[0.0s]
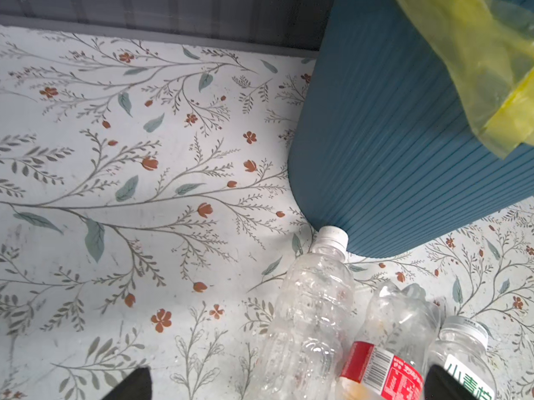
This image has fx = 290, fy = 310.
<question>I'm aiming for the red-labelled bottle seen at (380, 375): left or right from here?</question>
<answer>Right</answer>
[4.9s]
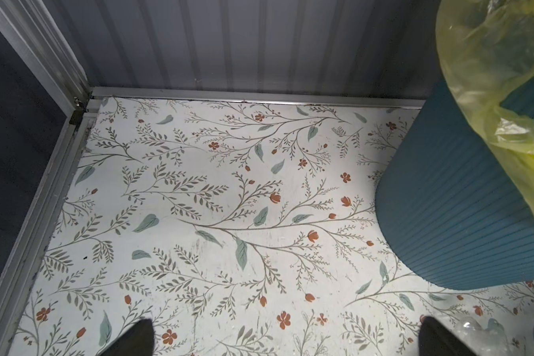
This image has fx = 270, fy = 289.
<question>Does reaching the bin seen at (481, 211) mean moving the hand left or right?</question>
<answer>Right</answer>
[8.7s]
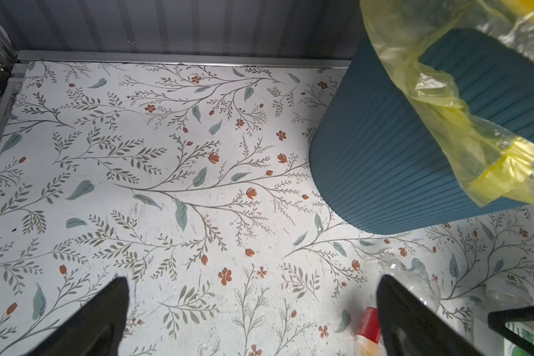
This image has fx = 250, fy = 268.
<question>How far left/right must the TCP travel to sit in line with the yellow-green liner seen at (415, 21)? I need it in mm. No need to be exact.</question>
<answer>93 mm to the right</answer>
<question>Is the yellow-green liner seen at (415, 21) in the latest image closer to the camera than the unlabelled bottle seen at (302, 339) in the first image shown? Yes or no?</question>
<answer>Yes</answer>
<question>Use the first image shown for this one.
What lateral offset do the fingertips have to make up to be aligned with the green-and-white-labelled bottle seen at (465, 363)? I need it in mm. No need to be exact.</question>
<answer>168 mm to the right</answer>
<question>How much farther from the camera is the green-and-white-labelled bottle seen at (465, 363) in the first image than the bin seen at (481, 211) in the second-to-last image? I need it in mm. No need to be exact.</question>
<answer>46 mm</answer>
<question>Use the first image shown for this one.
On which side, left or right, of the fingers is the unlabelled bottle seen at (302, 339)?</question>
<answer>Right</answer>
